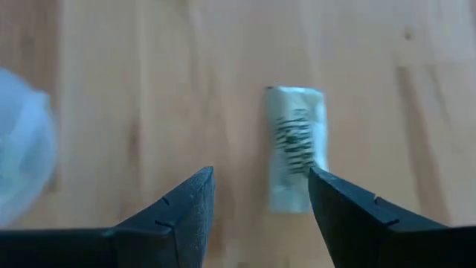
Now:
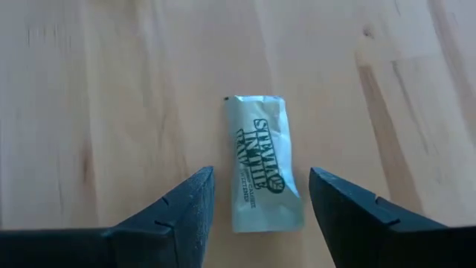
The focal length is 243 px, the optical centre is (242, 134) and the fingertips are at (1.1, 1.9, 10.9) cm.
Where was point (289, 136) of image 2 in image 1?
[327, 127]
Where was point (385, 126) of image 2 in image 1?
[416, 125]
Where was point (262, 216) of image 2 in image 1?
[296, 198]
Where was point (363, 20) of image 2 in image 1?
[404, 22]
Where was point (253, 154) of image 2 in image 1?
[292, 141]
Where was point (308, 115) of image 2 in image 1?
[345, 109]
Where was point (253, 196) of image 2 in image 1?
[289, 180]
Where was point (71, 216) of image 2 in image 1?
[119, 185]
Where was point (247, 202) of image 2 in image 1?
[283, 185]
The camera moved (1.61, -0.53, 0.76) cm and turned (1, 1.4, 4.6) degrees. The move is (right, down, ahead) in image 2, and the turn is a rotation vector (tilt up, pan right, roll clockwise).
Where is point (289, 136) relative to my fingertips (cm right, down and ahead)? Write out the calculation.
Match in image 1: (327, 127)
Lens distortion: small
Without the rotation = (327, 127) rotated by (-1, -1.4, -4.6) degrees = (320, 125)
Shift in x = 320 - 289 = 31 px
Pixels from centre = 320 - 242 = 78 px
Depth = (focal length × move right - pixels from centre × move ahead) / shift = (243 × 1.61 - 78 × 0.76) / 31 = (391.23 - 59.28) / 31 = 331.95 / 31 = 10.7 cm
Right of the camera = (x - centre x) × depth / focal length = (289 - 242) × 10.7 / 243 = 2.1 cm
Down from the camera = (y - centre y) × depth / focal length = (136 - 134) × 10.7 / 243 = 0.1 cm
From the fingertips = (right, down, depth) - fingertips = (2.1, 0.1, 10.7) - (1.1, 1.9, 10.9) = (1.0, -1.8, -0.2) cm
Between the fingers? maybe
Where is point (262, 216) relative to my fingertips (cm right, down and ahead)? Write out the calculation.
Match in image 1: (296, 198)
Lens distortion: small
Without the rotation = (296, 198) rotated by (-1, -1.4, -4.6) degrees = (295, 198)
Shift in x = 295 - 262 = 33 px
Pixels from centre = 295 - 242 = 53 px
Depth = (focal length × move right - pixels from centre × move ahead) / shift = (243 × 1.61 - 53 × 0.76) / 33 = (391.23 - 40.28) / 33 = 350.95 / 33 = 10.6 cm
Right of the camera = (x - centre x) × depth / focal length = (262 - 242) × 10.6 / 243 = 0.9 cm
Down from the camera = (y - centre y) × depth / focal length = (216 - 134) × 10.6 / 243 = 3.6 cm
From the fingertips = (right, down, depth) - fingertips = (0.9, 3.6, 10.6) - (1.1, 1.9, 10.9) = (-0.2, 1.7, -0.3) cm
Between the fingers? maybe
